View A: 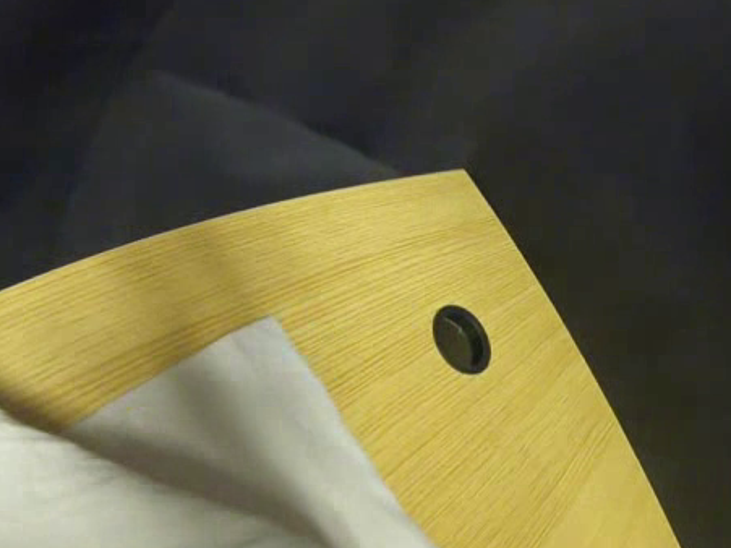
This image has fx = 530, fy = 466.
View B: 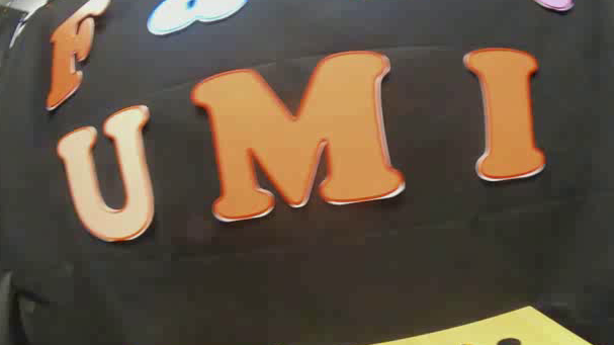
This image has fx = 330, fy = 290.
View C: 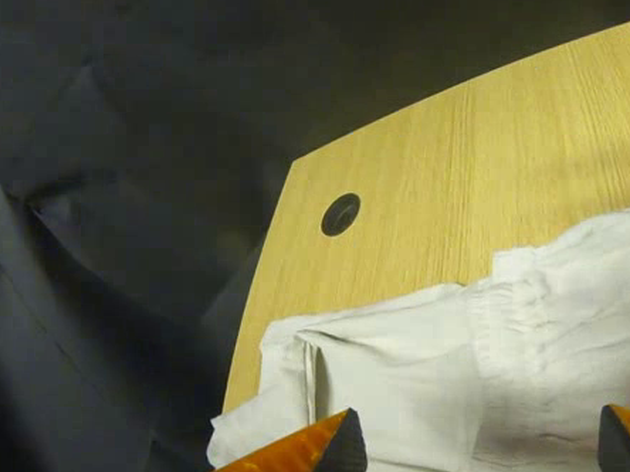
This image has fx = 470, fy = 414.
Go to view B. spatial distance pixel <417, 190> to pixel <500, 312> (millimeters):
434
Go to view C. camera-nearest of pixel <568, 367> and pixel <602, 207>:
pixel <568, 367>
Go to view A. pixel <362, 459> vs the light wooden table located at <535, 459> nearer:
pixel <362, 459>
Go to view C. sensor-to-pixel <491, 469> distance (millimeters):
199
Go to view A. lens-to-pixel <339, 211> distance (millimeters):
392
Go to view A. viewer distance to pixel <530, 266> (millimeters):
484
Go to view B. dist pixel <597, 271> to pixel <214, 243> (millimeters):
958
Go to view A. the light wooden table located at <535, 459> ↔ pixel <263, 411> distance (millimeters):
225
